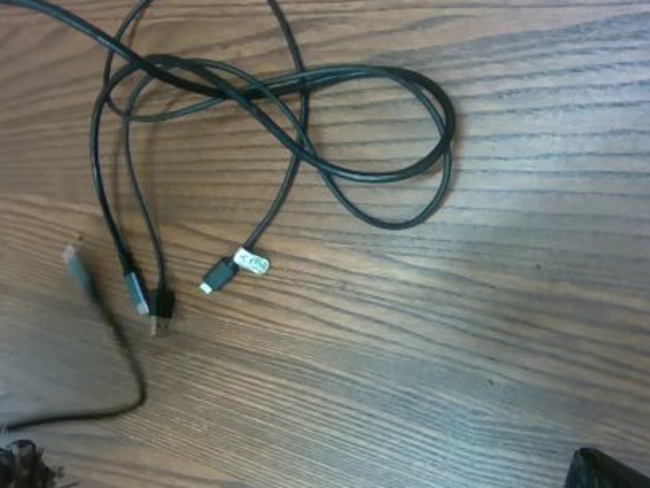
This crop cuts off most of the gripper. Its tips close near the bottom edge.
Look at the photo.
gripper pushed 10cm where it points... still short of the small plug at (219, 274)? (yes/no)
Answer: Yes
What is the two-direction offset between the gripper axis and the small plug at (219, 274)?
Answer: 5.9cm to the left, then 5.7cm down
